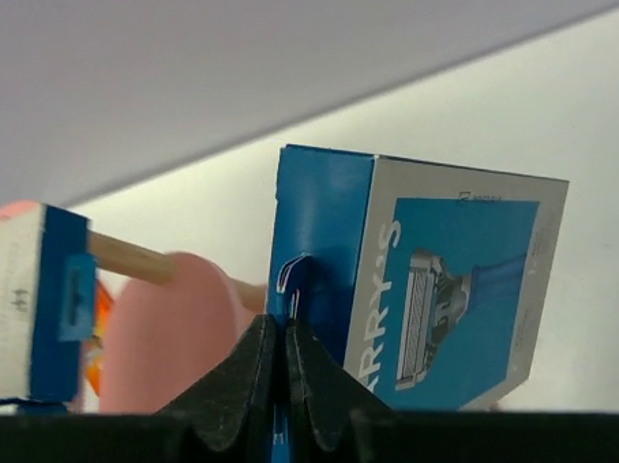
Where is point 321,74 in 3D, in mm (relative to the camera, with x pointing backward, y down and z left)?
(-651, -188, -13)

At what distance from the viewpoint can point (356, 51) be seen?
2.028 ft

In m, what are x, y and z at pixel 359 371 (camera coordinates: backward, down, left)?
(-0.158, 0.041, -0.015)

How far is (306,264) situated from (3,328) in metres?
0.23

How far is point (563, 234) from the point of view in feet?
1.76

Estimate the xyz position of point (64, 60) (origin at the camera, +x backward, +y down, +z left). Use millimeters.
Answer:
(-587, -190, 272)

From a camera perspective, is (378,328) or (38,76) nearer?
(378,328)

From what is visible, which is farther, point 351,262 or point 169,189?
point 169,189

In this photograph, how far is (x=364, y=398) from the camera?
8.7 centimetres

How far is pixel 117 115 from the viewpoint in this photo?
2.291ft

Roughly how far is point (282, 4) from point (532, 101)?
0.932 feet

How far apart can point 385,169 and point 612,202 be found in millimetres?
457

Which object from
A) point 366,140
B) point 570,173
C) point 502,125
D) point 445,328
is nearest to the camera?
point 445,328

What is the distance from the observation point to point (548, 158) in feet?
1.85

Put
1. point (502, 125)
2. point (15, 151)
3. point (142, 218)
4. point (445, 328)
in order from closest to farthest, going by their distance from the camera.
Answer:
1. point (445, 328)
2. point (502, 125)
3. point (15, 151)
4. point (142, 218)

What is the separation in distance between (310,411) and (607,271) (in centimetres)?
50.9

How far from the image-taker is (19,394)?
274 millimetres

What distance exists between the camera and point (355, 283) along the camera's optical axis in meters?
0.15

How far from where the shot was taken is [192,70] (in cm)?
62.5

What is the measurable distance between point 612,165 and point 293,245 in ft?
1.58

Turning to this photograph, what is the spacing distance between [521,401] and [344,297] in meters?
0.43

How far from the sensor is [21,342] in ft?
0.93

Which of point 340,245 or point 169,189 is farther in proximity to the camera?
point 169,189
